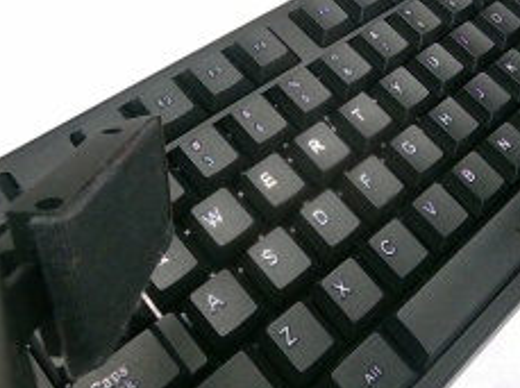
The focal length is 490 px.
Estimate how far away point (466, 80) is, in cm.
17.8
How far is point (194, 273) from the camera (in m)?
0.13
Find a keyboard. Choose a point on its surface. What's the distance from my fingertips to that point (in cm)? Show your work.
Where the fingertips would meet: pixel (337, 171), depth ≈ 10.8 cm
Keyboard: pixel (357, 112), depth ≈ 15.8 cm
Ahead = object depth - fingertip depth = 15.8 - 10.8 = 5.0 cm
Right of the fingertips ≈ 0.9 cm
Down from the fingertips ≈ -2.1 cm
Distance = √(ahead² + right² + down²) = √(5.0² + 0.9² + (-2.1)²) = 5.5 cm
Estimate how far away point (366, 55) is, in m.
0.17
